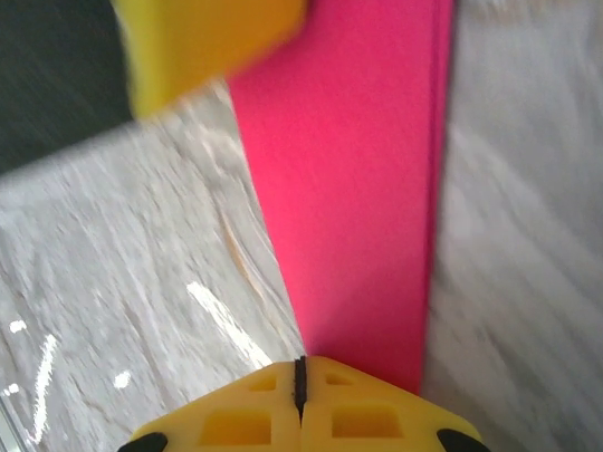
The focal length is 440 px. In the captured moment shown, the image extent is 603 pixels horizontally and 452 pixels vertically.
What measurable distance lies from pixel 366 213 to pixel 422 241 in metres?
0.012

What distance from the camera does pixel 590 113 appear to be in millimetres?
60

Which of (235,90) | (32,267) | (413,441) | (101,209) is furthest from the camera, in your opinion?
(32,267)

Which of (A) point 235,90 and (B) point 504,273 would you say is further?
(A) point 235,90

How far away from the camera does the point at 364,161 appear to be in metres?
0.082

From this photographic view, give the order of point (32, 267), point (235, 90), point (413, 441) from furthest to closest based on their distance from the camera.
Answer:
point (32, 267)
point (235, 90)
point (413, 441)

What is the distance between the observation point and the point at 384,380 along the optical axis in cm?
8.7

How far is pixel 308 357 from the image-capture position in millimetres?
92

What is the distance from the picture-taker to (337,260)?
0.089 metres

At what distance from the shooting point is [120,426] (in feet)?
0.520

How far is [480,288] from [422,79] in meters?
0.036

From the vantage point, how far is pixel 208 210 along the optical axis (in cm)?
11.2

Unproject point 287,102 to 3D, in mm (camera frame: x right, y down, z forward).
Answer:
(-3, -26, 90)

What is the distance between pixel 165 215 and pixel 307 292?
5.2cm

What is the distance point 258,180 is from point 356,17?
1.57 inches

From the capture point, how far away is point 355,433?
7.3 centimetres

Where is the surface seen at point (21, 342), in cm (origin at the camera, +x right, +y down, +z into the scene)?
(-13.6, 5.7, 20.9)

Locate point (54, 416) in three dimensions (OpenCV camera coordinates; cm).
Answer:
(-11.3, 8.7, 19.7)

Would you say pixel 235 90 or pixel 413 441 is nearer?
pixel 413 441

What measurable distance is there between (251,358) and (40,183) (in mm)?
122

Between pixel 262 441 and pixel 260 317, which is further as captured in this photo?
pixel 260 317

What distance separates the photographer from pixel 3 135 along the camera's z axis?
64 millimetres

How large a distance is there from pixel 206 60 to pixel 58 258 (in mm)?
138
